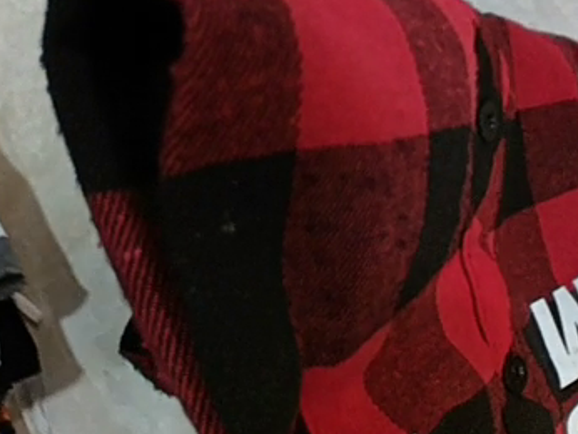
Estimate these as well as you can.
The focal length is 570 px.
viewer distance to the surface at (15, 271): 246 mm
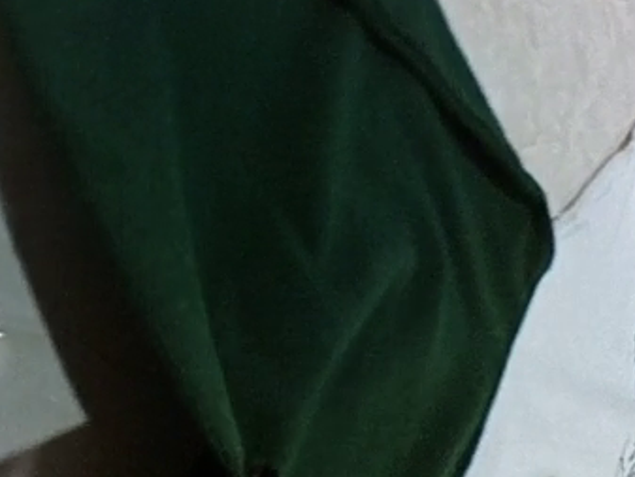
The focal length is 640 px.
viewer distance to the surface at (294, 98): 153 mm
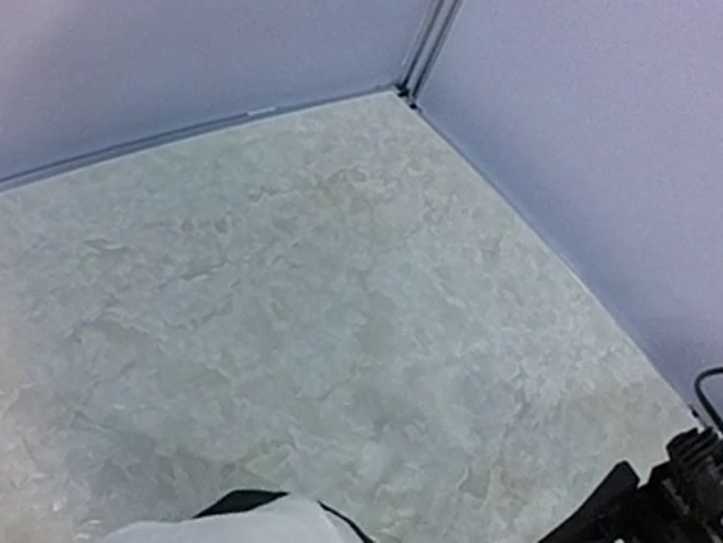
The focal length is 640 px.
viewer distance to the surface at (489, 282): 755 mm
